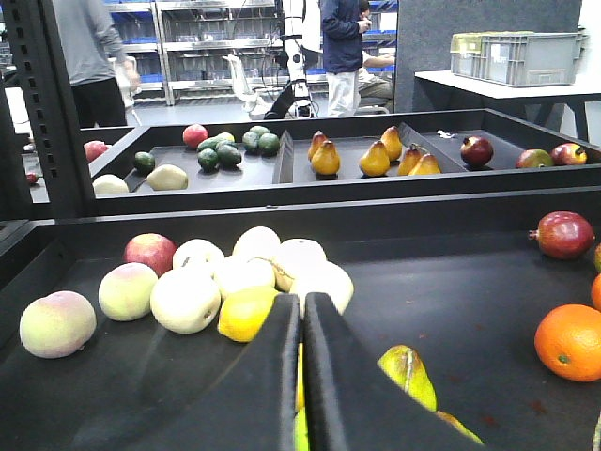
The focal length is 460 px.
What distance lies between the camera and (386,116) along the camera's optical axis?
5.120 ft

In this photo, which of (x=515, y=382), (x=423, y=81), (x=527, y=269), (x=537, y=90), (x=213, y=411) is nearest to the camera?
(x=213, y=411)

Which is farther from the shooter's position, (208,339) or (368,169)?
(368,169)

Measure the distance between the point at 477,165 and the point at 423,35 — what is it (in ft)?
6.437

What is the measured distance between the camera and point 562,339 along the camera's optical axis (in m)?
0.477

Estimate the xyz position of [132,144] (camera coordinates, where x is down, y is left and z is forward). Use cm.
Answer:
(-19.4, 47.6, 134.0)

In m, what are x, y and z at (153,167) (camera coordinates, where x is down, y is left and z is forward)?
(-0.121, 0.399, 1.280)

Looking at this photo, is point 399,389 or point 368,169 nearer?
point 399,389

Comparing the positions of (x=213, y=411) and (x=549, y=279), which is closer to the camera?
(x=213, y=411)

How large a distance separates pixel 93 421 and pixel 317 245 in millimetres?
352

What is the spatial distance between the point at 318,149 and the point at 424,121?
0.553 meters

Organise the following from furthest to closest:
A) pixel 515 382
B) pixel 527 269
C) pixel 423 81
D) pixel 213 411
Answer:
pixel 423 81, pixel 527 269, pixel 515 382, pixel 213 411

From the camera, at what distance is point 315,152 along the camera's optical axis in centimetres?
123.8

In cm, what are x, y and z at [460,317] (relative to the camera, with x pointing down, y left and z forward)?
(13.8, -21.1, 61.0)

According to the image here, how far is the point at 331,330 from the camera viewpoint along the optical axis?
0.095m

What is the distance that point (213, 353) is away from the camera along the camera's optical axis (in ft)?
1.852

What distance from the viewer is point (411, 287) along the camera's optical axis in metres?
0.684

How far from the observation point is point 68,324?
0.558 m

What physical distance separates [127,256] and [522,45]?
1.927 meters

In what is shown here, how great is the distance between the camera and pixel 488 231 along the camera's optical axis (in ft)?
2.748

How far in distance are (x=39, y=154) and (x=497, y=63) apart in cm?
203.1

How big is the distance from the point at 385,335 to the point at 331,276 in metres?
0.099

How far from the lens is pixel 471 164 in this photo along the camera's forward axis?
119.5 cm
